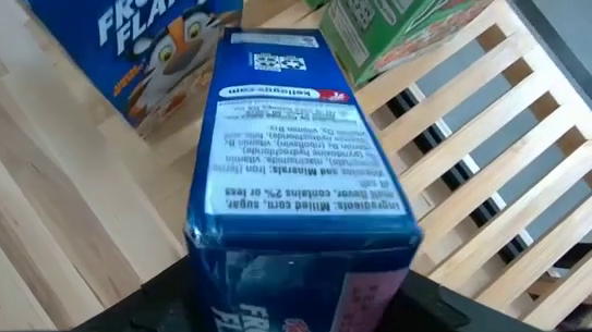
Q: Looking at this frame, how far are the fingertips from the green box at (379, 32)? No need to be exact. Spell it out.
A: twelve centimetres
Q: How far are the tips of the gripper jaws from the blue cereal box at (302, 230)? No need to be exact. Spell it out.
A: five centimetres
